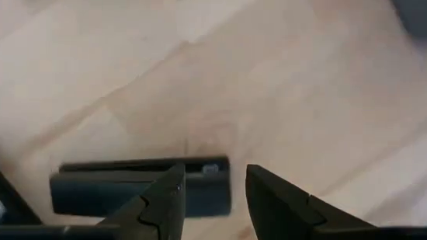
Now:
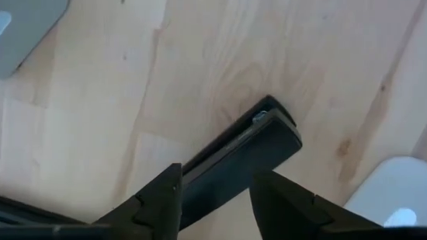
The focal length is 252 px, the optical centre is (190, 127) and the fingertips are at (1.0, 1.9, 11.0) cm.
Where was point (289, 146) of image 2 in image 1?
[224, 207]
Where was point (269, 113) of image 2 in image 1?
[220, 170]
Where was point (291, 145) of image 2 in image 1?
[225, 207]
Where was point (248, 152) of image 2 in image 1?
[193, 192]
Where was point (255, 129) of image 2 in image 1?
[206, 177]
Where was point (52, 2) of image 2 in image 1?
out of view
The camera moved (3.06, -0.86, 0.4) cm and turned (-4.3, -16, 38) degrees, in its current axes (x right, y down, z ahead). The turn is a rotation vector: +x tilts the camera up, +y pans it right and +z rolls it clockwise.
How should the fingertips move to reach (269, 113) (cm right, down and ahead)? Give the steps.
Match in image 1: (220, 170)
Lens distortion: small
With the camera's turn undone = (220, 170) rotated by (4.3, 16, -38) degrees = (306, 101)
Disparity in x = 306 − 269 = 37 px
Pixels from centre = 306 − 190 = 116 px
Depth = (focal length × move right − pixels from centre × move ahead) ÷ disparity = (252 × 3.06 − 116 × 0.4) ÷ 37 = (771.12 − 46.4) ÷ 37 = 724.72 ÷ 37 = 19.6 cm
Right of the camera = (x − centre x) × depth ÷ focal length = (269 − 190) × 19.6 ÷ 252 = 6.1 cm
Down from the camera = (y − centre y) × depth ÷ focal length = (113 − 127) × 19.6 ÷ 252 = -1.1 cm
From the fingertips = (right, down, depth) − fingertips = (6.1, -1.1, 19.6) − (1.0, 1.9, 11.0) = (5.1, -3.0, 8.6) cm
Between the fingers? no
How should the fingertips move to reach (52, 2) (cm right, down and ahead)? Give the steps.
Match in image 1: out of view, so can't triangulate
Depth by eye ≈ 19.4 cm
Right of the camera ≈ -10.8 cm
Down from the camera ≈ -9.8 cm
From the fingertips = (right, down, depth) − fingertips = (-10.8, -9.8, 19.4) − (1.0, 1.9, 11.0) = (-11.8, -11.7, 8.4) cm
Between the fingers? no
